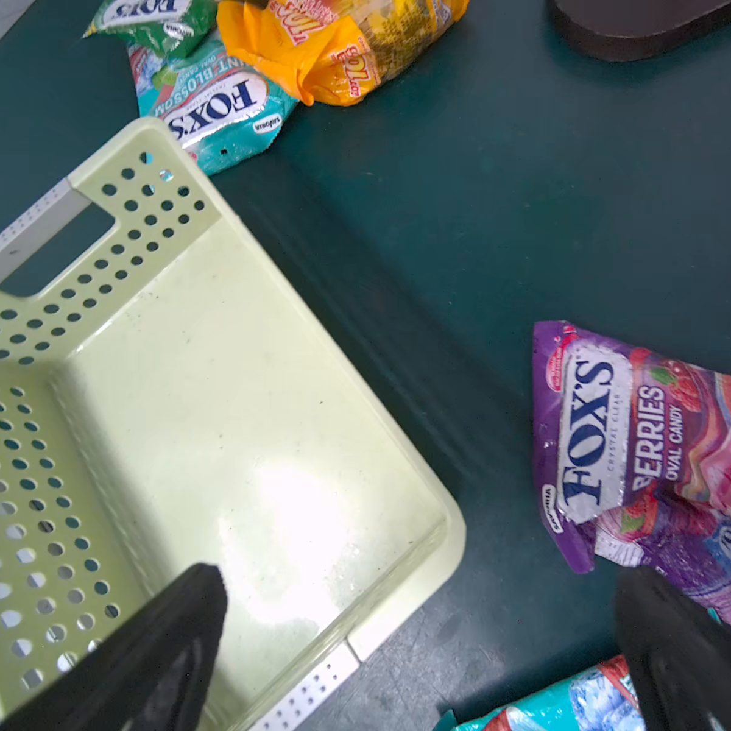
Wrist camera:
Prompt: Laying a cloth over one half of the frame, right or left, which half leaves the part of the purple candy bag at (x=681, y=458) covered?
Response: Right.

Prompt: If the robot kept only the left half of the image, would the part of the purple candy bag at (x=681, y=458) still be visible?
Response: No.

